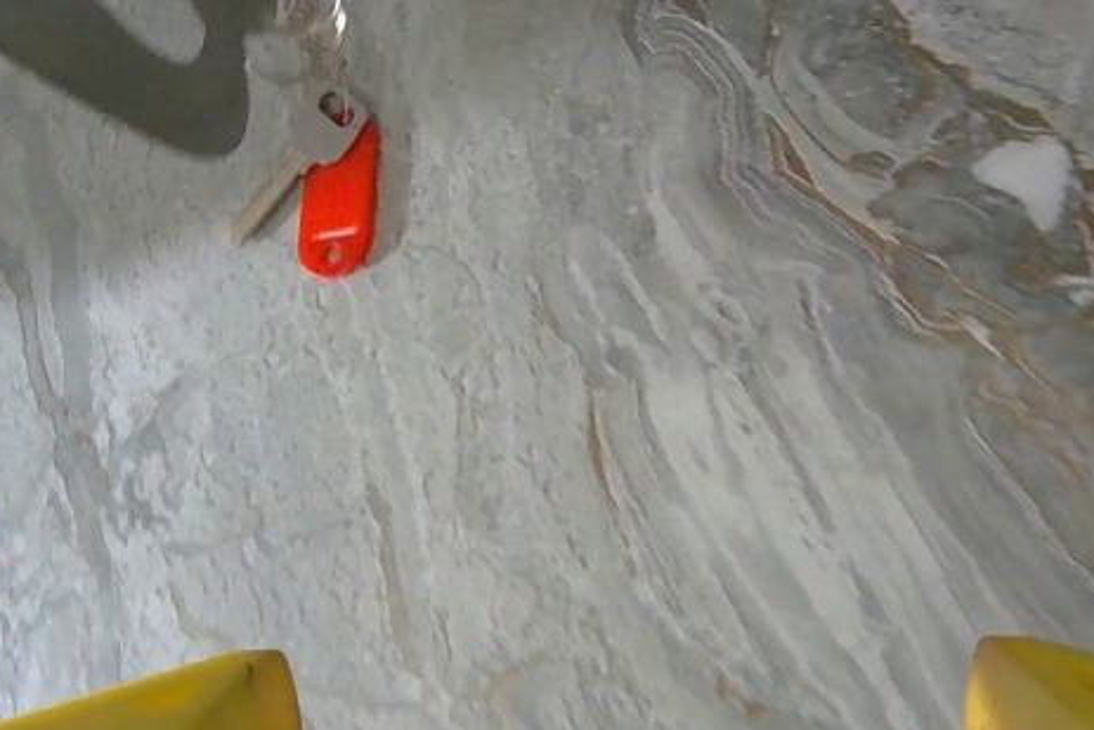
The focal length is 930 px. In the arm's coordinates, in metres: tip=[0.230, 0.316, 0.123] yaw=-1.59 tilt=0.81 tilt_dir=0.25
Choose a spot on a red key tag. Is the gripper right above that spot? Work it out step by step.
Red key tag: pixel (339, 211)
Spot straight below the gripper: (774, 670)
Gap right in the image ≈ -0.105 m
Gap up in the image ≈ 0.117 m
Image right, in the arm's axes = (cos(yaw), sin(yaw)) = (cos(-1.59), sin(-1.59)) = (-0.019, -1.000)
Image up, in the arm's axes = (-sin(yaw), cos(yaw)) = (1.000, -0.019)
Move = gap right * image right + gap up * image up = -0.105 * (-0.019, -1.000) + 0.117 * (1.000, -0.019) = (0.119, 0.103) m
New position = tip + move = (0.230, 0.316) + (0.119, 0.103) = (0.349, 0.419) m
Length of the move = sqrt(0.119^2 + 0.103^2) = 0.157 m
Lined up (within 0.02 m)? 0.157 >= 0.02, so no
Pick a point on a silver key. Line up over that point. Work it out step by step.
Silver key: pixel (327, 121)
Spot straight below the gripper: (774, 670)
Gap right in the image ≈ -0.111 m
Gap up in the image ≈ 0.145 m
Image right, in the arm's axes = (cos(yaw), sin(yaw)) = (cos(-1.59), sin(-1.59)) = (-0.019, -1.000)
Image up, in the arm's axes = (-sin(yaw), cos(yaw)) = (1.000, -0.019)
Move = gap right * image right + gap up * image up = -0.111 * (-0.019, -1.000) + 0.145 * (1.000, -0.019) = (0.147, 0.108) m
New position = tip + move = (0.230, 0.316) + (0.147, 0.108) = (0.377, 0.424) m
Length of the move = sqrt(0.147^2 + 0.108^2) = 0.182 m
Lined up before the move (within 0.02 m)? 0.182 >= 0.02, so no
